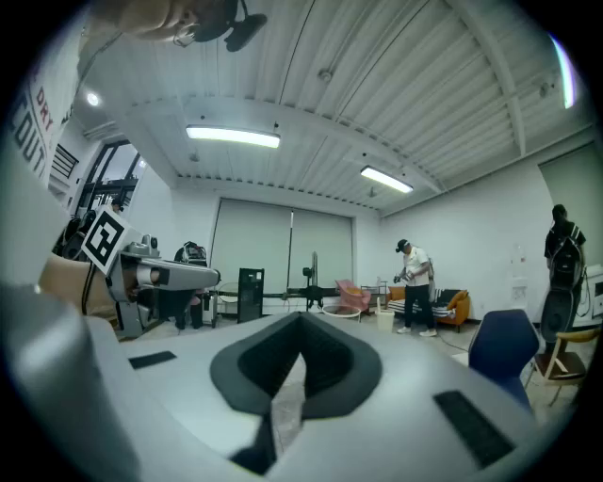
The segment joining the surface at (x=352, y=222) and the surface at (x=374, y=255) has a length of 1.2 meters.
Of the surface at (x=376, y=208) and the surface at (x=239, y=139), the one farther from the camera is the surface at (x=376, y=208).
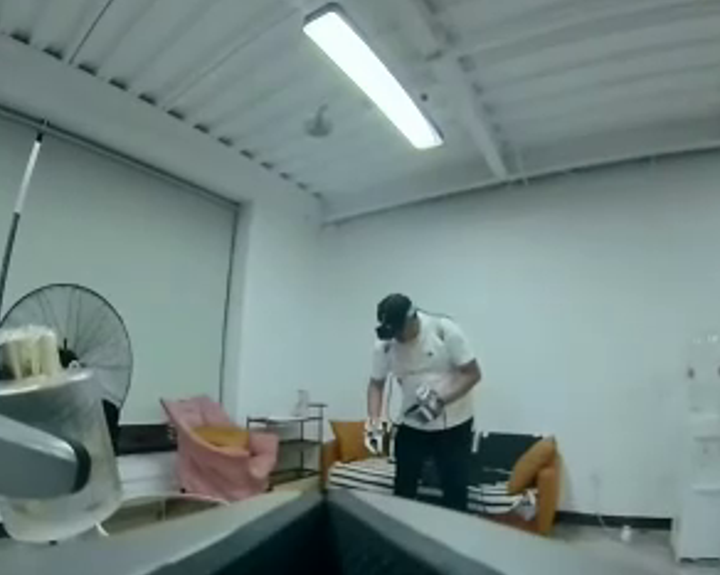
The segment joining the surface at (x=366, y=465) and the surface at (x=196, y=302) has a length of 1.9 meters.
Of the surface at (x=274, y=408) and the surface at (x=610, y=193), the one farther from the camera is the surface at (x=274, y=408).
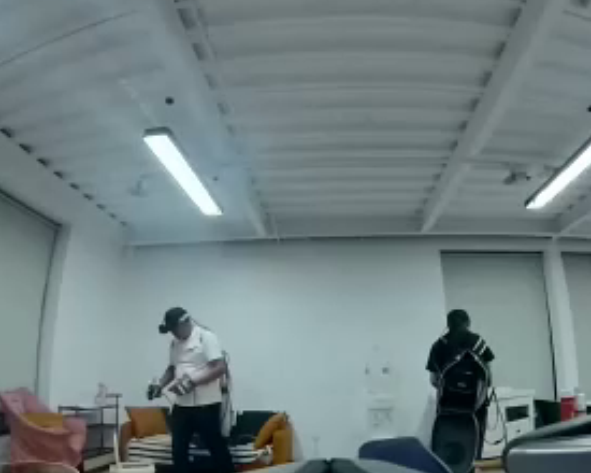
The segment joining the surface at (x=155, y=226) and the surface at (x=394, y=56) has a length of 3.6 meters.
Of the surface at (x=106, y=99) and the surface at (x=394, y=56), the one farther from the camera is the surface at (x=106, y=99).
